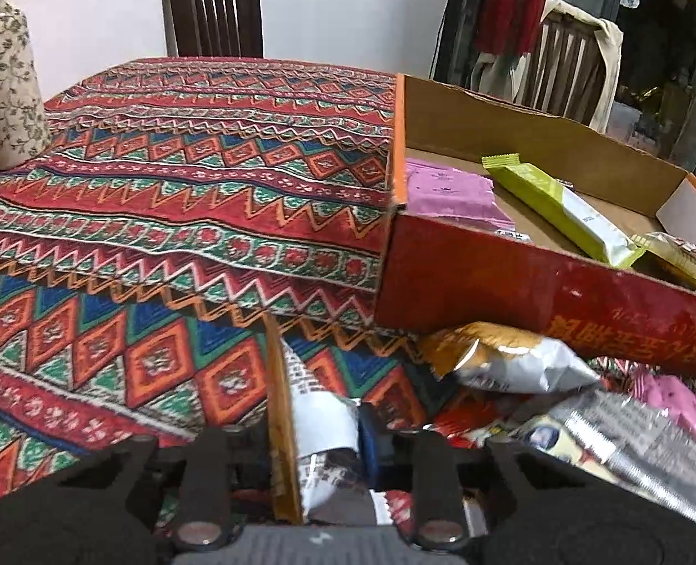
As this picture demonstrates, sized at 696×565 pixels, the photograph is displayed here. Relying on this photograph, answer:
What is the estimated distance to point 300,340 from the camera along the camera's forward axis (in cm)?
19.6

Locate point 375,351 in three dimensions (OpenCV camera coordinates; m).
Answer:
(0.013, 0.033, 0.198)

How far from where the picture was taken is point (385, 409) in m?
0.175

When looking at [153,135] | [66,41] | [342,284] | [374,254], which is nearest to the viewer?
[342,284]

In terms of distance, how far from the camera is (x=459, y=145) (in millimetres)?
358

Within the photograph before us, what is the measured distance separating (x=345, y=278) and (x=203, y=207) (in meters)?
0.110

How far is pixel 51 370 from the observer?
162 millimetres

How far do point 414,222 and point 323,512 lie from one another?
0.110m

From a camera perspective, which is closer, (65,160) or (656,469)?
(656,469)

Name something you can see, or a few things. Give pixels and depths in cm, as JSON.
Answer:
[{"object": "flowered vase", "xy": [9, 87], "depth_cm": 25.1}, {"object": "green bar", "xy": [556, 205], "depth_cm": 29.0}, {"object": "red cardboard box", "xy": [550, 294], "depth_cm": 17.4}, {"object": "purple packet", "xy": [445, 192], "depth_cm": 26.7}, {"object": "white snack packet", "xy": [317, 428], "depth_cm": 11.7}]

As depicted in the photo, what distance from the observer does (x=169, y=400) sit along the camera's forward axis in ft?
0.536

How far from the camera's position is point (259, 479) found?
0.299ft

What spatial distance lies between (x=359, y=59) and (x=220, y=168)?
1.639m

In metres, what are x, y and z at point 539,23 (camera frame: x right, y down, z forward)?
(0.677, -0.910, 1.129)

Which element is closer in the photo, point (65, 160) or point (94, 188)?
point (94, 188)

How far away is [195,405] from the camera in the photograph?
0.164 metres

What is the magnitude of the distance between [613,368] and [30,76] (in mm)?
520

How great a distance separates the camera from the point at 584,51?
1.207m
